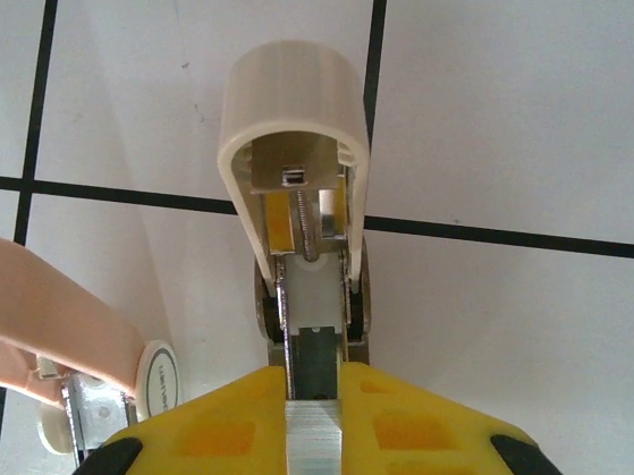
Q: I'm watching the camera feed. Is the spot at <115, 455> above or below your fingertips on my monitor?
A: below
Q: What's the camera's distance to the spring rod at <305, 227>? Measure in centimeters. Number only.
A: 9
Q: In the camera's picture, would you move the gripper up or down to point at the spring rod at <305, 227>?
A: up
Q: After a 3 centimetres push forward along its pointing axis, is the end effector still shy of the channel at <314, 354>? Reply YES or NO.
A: NO
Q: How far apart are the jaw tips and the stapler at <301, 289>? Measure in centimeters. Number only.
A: 2
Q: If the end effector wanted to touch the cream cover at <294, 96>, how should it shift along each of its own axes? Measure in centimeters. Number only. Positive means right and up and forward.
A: [0, 6, -1]
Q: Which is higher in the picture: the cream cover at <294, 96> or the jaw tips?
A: the cream cover at <294, 96>
